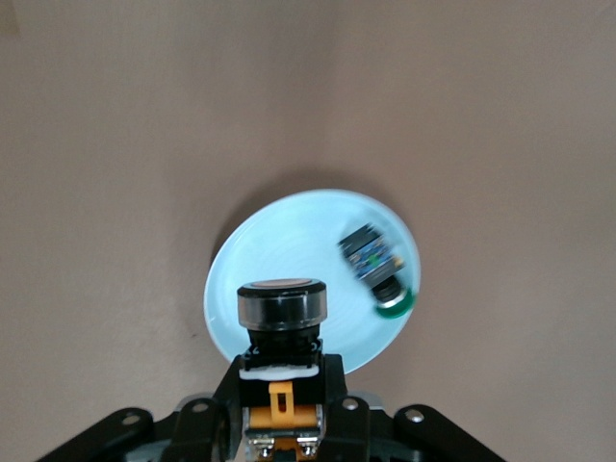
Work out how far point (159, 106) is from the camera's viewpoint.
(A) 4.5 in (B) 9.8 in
(B) 9.8 in
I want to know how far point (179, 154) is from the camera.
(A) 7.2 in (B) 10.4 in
(B) 10.4 in
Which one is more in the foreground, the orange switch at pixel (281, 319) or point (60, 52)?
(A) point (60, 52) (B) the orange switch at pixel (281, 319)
(B) the orange switch at pixel (281, 319)
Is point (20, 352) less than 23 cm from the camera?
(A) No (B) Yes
(A) No
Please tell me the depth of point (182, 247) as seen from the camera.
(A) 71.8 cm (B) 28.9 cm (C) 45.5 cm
(B) 28.9 cm
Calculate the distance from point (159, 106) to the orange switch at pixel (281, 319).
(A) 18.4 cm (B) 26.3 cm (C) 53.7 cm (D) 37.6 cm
(A) 18.4 cm
